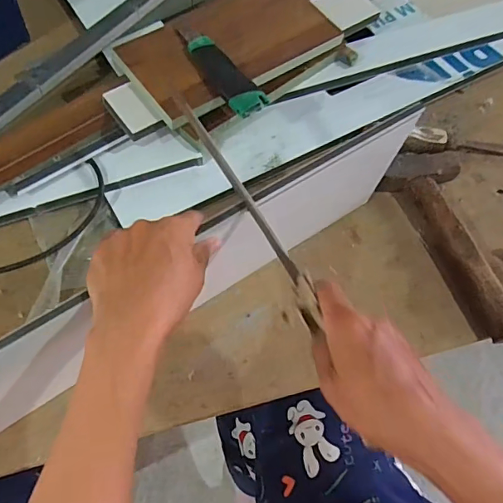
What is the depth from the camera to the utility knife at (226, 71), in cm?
55.1
